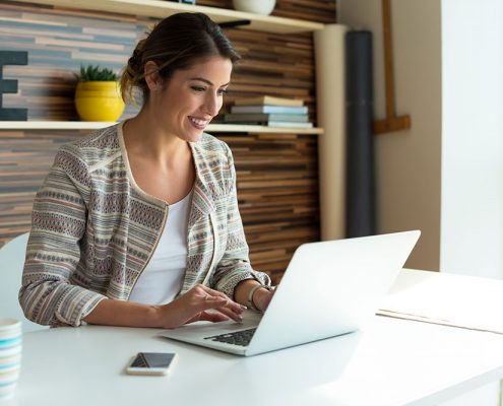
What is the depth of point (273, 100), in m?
3.748
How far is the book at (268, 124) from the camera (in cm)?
374.7
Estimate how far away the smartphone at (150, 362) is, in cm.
142.5
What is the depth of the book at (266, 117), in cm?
373.6
